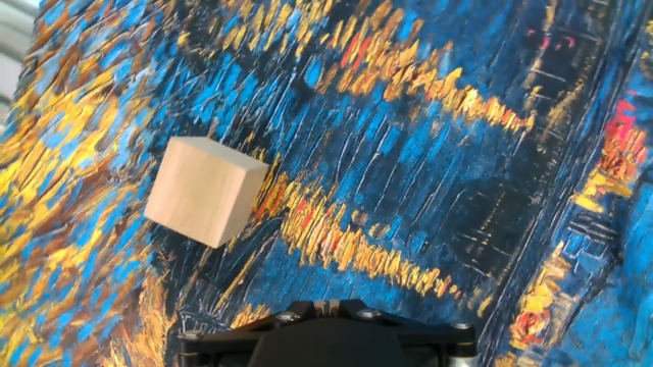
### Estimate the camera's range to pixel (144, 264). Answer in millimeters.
Pixel (144, 264) sits about 401 millimeters away.

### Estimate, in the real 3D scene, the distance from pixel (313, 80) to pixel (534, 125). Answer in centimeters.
Estimated: 17.0 centimeters.

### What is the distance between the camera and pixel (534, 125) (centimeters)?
About 34.3 centimeters.

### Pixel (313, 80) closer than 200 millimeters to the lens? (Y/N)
N

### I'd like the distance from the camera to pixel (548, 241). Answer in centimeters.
It's roughly 35.1 centimeters from the lens.

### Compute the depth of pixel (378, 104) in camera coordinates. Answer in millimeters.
Estimated at 358 millimeters.

